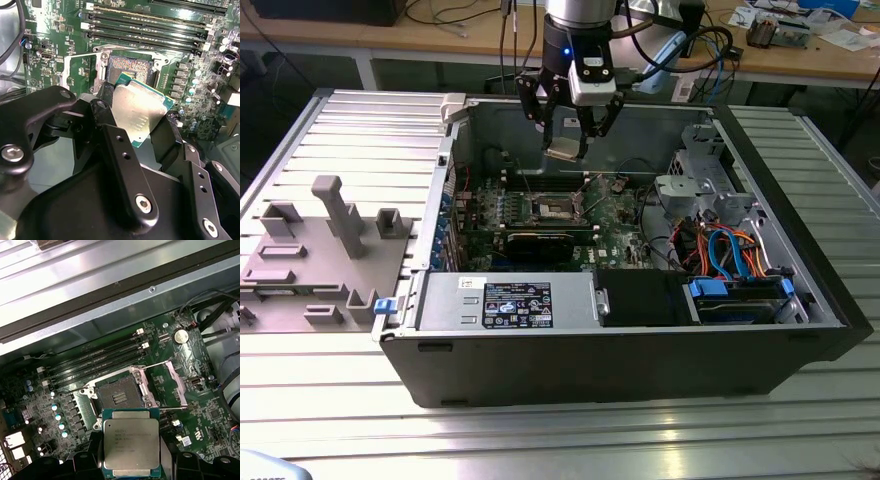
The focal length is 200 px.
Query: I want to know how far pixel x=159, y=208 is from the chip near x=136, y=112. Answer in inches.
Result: Roughly 3.1 inches
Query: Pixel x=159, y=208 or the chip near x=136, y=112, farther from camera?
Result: The chip near x=136, y=112
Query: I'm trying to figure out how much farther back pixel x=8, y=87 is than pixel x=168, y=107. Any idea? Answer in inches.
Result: Roughly 6.2 inches
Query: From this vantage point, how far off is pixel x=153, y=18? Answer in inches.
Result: Roughly 9.3 inches
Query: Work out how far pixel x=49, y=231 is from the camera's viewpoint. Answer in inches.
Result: Roughly 2.0 inches
